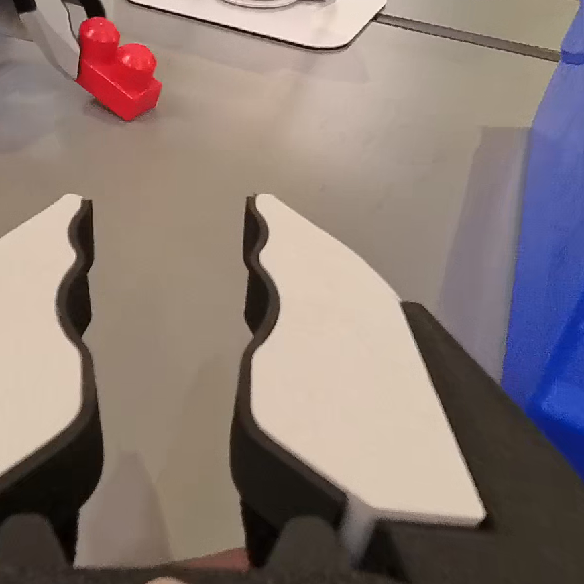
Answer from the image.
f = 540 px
In camera coordinates, the spot at pixel x=303, y=582 has a depth of 0.056 m.
In camera coordinates, the spot at pixel x=316, y=23 has a depth of 0.478 m.
In camera coordinates, the spot at pixel x=511, y=31 has a depth of 0.528 m.
In camera coordinates, the spot at pixel x=218, y=469 has a depth of 0.195 m.
